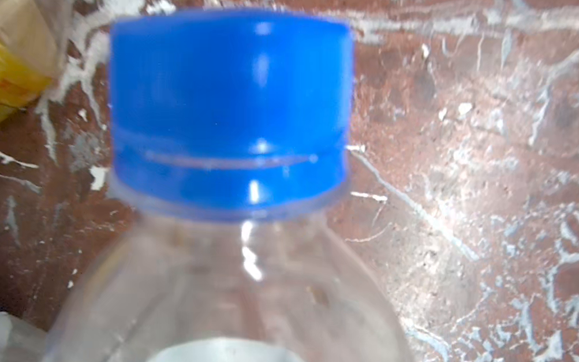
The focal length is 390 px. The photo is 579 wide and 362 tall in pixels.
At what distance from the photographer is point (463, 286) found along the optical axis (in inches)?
7.00

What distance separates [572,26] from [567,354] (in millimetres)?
125

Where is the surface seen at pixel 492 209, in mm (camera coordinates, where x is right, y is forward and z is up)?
(82, 177, -12)

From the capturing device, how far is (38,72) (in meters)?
0.134

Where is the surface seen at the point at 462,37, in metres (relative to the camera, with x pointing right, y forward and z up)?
(0.068, 0.174, 0.055)

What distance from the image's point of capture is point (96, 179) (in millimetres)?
169

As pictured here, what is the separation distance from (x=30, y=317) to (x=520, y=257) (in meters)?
0.223

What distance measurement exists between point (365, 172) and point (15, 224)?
16.5cm

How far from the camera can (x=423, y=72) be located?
0.174 m

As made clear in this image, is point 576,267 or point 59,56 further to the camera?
point 576,267

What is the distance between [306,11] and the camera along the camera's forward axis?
17.1cm

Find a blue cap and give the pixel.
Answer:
[231, 107]

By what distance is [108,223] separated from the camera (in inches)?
6.70

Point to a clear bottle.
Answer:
(228,358)

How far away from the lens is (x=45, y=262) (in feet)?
0.557

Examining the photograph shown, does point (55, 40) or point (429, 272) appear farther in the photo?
point (429, 272)

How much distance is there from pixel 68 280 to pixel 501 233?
0.194 meters

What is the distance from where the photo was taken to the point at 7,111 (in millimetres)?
142
